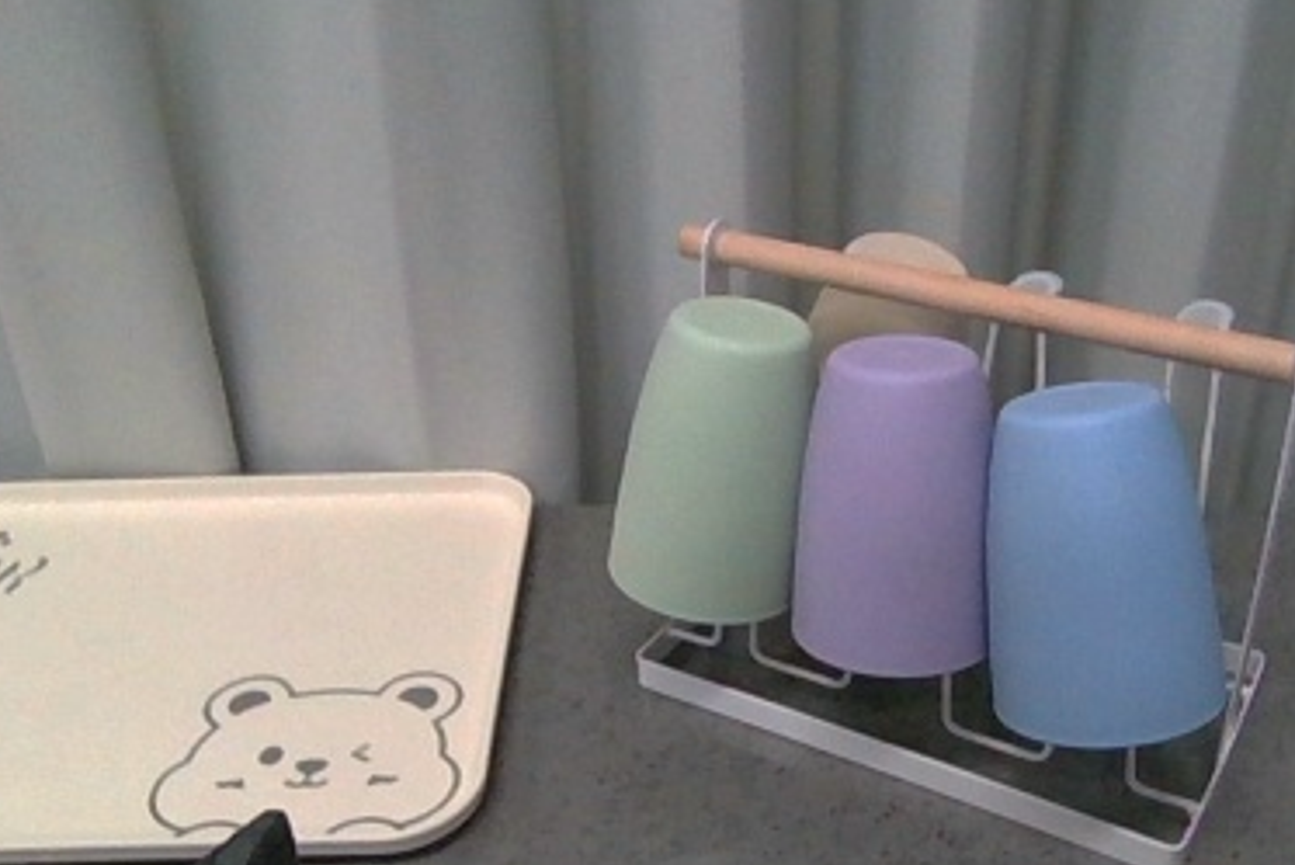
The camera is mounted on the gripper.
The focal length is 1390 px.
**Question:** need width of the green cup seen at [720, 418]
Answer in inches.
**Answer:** About 2.5 inches.

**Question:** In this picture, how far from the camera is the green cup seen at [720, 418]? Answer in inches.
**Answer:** About 19.2 inches.

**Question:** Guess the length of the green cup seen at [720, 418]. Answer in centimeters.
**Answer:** around 12.0 centimeters

